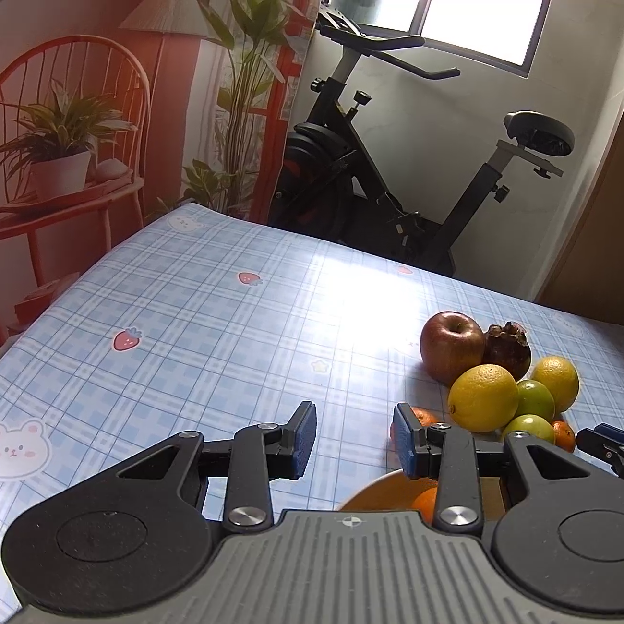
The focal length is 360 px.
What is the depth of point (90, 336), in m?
0.257
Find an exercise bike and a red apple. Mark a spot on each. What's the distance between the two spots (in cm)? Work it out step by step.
Exercise bike: pixel (316, 202), depth ≈ 118.2 cm
Red apple: pixel (451, 343), depth ≈ 29.9 cm
Gap across the image ≈ 48.5 cm
Depth gap = 118.2 - 29.9 = 88.3 cm
Distance = √(gap across the image² + depth gap²) = √(48.5² + 88.3²) = 100.7 cm
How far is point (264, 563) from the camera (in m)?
0.048
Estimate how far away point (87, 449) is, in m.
0.183
